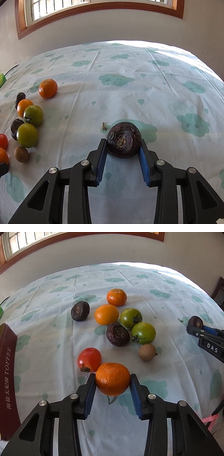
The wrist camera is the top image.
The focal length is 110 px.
the wrinkled dark passion fruit at column 123, row 140 physical width (m)	0.03
the tablecloth at column 158, row 104 depth (from camera) (m)	0.17
range to the wrinkled dark passion fruit at column 123, row 140 (m)	0.10
